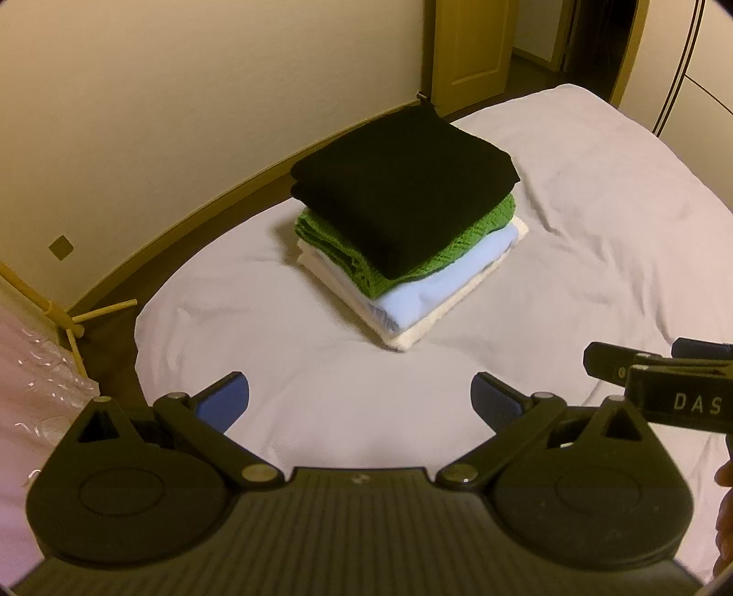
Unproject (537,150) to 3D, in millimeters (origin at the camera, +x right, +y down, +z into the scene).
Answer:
(400, -325, 654)

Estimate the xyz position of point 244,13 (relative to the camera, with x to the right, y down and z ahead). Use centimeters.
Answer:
(-41.3, -98.9, 84.7)

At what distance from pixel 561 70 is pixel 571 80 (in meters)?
0.182

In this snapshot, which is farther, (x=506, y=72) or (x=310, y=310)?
(x=506, y=72)

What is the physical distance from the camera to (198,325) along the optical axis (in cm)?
46.8

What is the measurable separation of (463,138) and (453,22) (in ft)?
4.721

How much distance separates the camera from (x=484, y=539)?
42 millimetres

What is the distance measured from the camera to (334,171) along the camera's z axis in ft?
1.300

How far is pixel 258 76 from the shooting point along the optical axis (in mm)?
1092

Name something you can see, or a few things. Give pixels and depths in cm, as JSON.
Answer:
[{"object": "bed", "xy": [595, 238], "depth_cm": 51.1}]

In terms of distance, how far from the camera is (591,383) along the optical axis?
41.8 centimetres

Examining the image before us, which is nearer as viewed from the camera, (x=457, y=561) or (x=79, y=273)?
(x=457, y=561)

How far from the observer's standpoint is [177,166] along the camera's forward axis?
1.137 metres

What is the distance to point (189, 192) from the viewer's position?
1.262m

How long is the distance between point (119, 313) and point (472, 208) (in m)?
1.424

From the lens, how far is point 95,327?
115.9 cm

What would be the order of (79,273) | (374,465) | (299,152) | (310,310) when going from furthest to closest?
(299,152) > (79,273) > (310,310) > (374,465)

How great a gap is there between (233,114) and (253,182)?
35.7 cm
